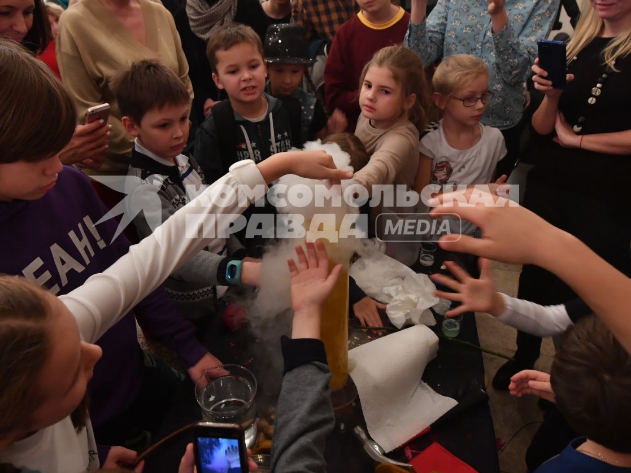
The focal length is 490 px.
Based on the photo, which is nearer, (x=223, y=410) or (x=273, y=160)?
(x=223, y=410)

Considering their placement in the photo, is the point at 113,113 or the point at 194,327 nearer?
the point at 194,327

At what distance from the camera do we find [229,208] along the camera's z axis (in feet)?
4.71

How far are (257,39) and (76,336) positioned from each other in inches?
69.4

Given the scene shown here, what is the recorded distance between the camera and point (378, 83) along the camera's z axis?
2.18 m

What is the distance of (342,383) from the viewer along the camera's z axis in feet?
4.43

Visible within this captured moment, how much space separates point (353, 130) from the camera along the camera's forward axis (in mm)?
2751

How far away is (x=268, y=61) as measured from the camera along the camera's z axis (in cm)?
250

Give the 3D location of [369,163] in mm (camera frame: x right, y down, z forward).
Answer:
(220, -304, 1993)

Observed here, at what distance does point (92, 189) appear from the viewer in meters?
1.47

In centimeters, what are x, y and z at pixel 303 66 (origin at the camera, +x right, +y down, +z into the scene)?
(-7, -93, 260)

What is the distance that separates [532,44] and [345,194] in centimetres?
134

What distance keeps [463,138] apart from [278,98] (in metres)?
0.96

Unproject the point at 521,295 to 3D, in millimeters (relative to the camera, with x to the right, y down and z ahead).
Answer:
(883, 249, 2139)

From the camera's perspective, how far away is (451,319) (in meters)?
1.62

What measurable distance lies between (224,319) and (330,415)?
76 cm

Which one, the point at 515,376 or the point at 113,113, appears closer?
the point at 515,376

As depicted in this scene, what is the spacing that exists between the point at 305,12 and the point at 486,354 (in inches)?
99.3

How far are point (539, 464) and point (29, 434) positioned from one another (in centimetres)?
134

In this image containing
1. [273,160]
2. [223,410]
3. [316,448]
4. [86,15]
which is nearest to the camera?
[316,448]

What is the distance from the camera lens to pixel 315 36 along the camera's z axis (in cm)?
345

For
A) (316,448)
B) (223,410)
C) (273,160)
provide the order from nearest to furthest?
(316,448) < (223,410) < (273,160)

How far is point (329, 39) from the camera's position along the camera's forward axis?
3.45 m
